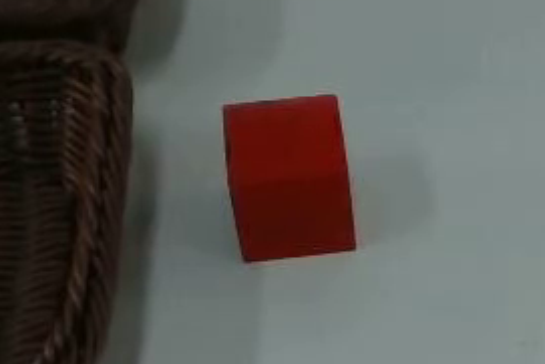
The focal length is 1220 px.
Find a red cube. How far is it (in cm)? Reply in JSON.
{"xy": [284, 147], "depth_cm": 49.7}
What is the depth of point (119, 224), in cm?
46.9
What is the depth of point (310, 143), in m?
0.499
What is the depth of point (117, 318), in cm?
50.9
